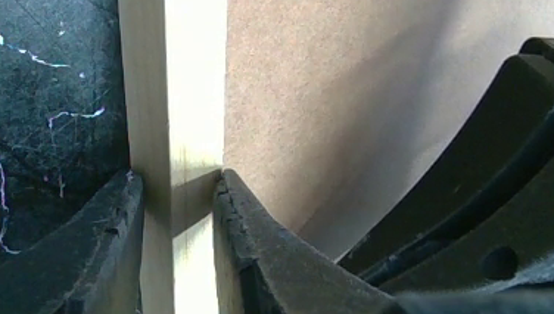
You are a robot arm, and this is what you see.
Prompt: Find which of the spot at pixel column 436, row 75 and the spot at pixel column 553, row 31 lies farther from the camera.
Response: The spot at pixel column 553, row 31

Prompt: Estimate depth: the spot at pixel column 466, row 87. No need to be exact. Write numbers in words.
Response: Twenty-seven centimetres

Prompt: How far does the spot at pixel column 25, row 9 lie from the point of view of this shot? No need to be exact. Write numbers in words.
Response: Ten centimetres

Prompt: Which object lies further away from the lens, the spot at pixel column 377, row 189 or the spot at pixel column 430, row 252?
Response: The spot at pixel column 377, row 189

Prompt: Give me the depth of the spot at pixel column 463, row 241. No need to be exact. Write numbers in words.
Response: Seventeen centimetres

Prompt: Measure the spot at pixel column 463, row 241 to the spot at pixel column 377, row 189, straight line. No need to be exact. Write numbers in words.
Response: Eight centimetres

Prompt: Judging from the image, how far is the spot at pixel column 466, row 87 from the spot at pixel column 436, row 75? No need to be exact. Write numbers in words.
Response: Three centimetres

